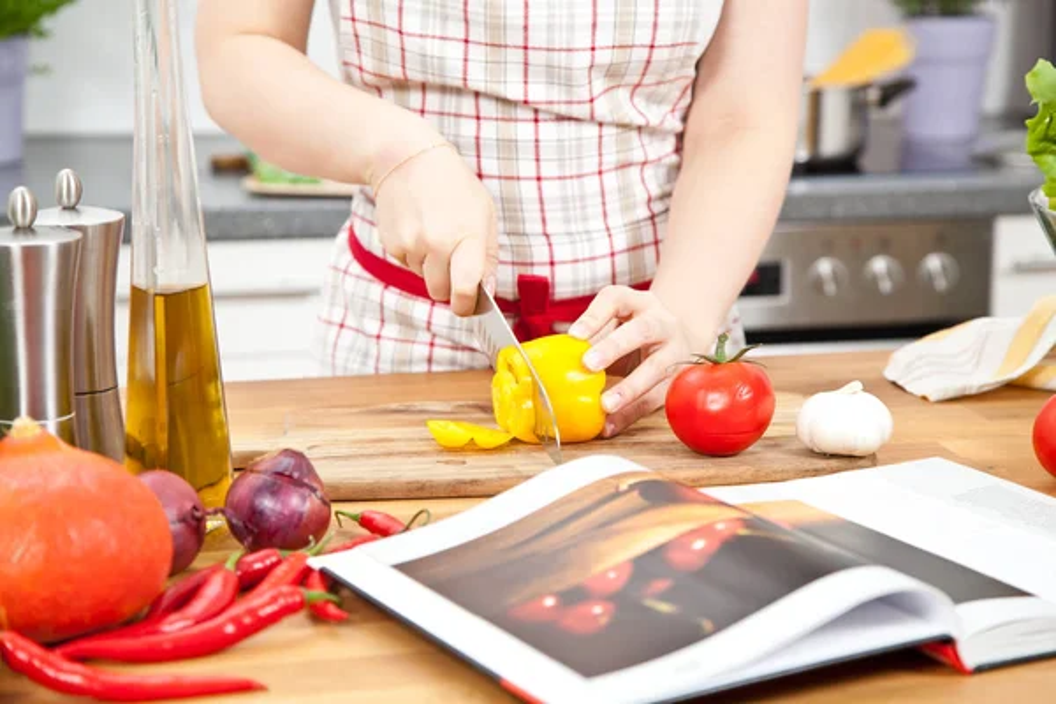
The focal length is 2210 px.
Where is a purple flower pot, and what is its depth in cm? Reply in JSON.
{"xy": [947, 78], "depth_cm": 283.2}
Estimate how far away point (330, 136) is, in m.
1.56
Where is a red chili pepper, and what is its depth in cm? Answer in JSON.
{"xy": [210, 629], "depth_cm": 110.5}
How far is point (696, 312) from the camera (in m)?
1.61
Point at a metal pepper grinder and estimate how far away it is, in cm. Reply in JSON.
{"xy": [94, 317], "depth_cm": 124.4}
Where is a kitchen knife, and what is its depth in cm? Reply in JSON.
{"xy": [497, 344], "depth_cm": 151.1}
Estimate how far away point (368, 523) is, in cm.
126.8
